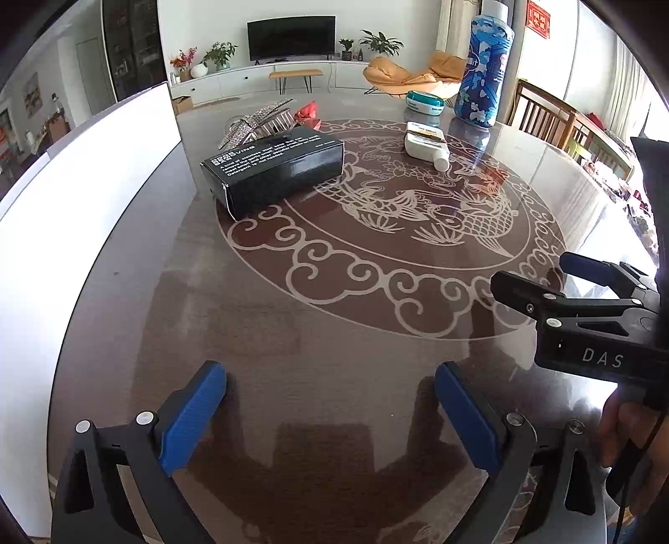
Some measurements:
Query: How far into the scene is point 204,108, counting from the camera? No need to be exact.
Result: 41cm.
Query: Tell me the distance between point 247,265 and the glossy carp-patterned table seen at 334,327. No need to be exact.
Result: 7cm.
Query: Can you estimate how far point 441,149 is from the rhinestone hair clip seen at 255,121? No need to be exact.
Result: 19cm.
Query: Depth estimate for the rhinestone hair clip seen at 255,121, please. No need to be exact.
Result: 19cm.
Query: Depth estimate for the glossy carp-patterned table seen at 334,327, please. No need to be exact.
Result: 13cm.
